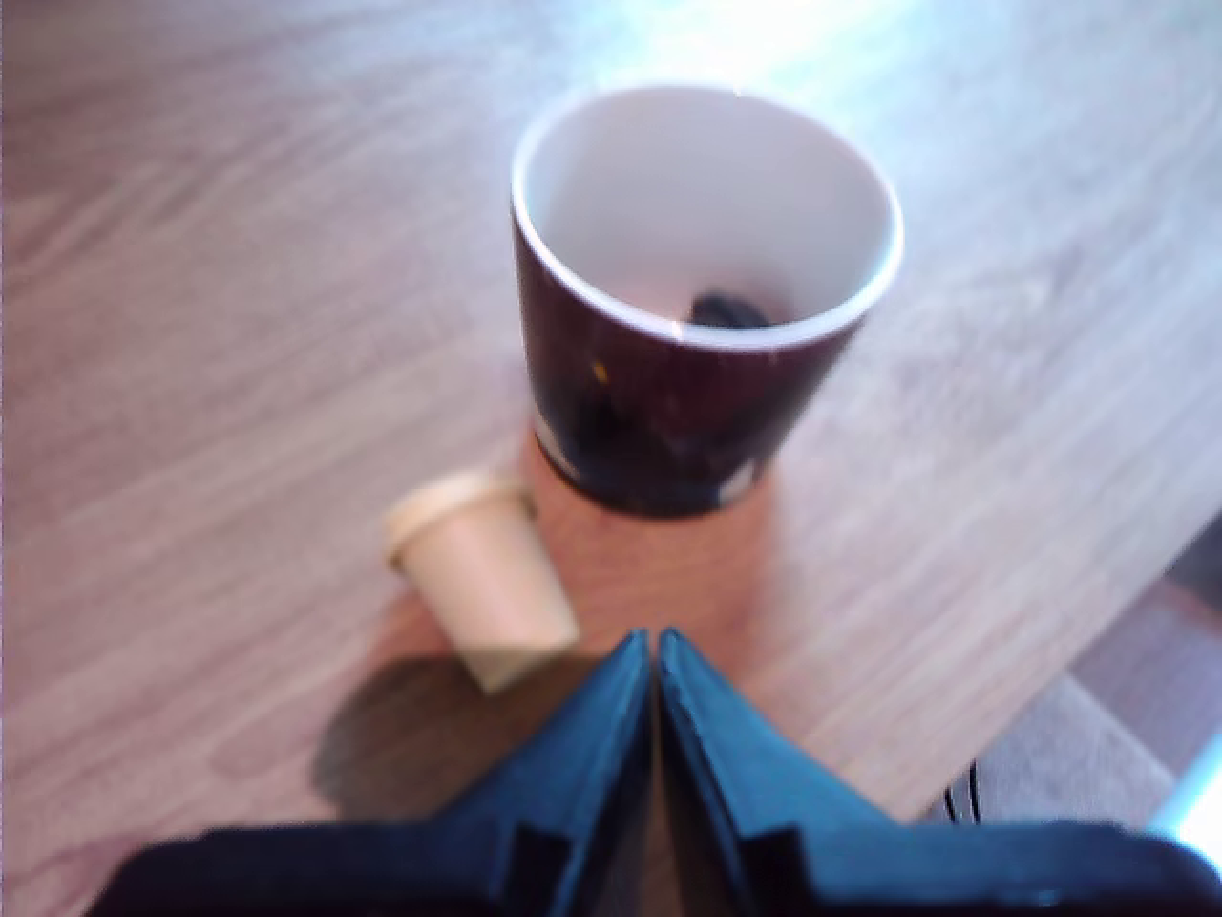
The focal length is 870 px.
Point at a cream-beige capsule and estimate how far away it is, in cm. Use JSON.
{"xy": [480, 579], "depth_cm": 18.2}
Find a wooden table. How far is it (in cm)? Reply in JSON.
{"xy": [210, 325], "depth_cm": 24.7}
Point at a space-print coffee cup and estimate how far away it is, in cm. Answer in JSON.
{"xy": [705, 289], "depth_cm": 23.2}
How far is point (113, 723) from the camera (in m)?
0.185
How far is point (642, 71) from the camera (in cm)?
33.6
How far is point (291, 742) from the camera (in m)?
0.187
